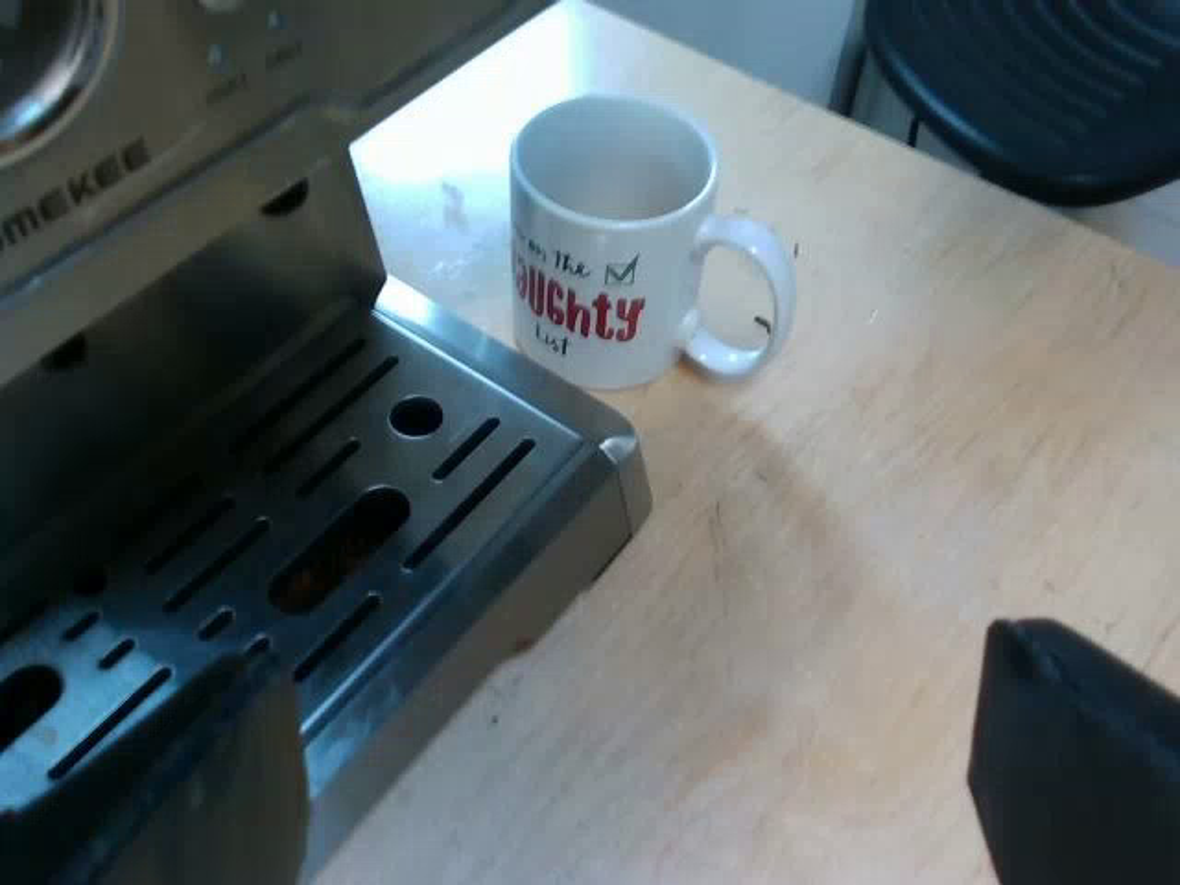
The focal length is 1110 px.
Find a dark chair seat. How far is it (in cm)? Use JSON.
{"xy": [1033, 83], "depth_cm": 93.7}
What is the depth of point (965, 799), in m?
0.381
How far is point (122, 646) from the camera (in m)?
0.336
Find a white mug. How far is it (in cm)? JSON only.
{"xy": [618, 242], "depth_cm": 40.8}
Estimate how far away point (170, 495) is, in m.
0.366
